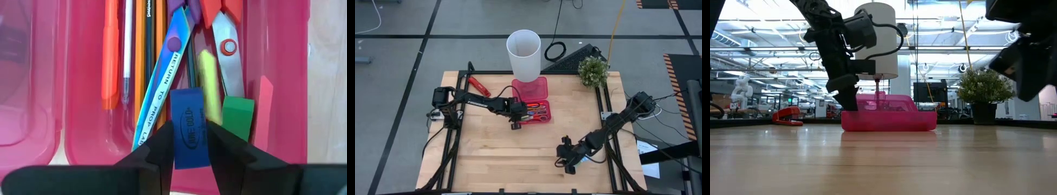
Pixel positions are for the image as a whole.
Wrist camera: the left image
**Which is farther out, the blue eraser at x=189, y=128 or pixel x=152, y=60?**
Pixel x=152, y=60.

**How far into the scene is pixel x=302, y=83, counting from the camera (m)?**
Approx. 0.122m.

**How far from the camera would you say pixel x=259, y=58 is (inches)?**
Approx. 5.0in.

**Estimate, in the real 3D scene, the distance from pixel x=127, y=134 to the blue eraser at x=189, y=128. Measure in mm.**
Approx. 61mm.

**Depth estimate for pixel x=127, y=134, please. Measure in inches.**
Approx. 5.4in.

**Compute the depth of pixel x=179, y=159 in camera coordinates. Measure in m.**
Approx. 0.095m.

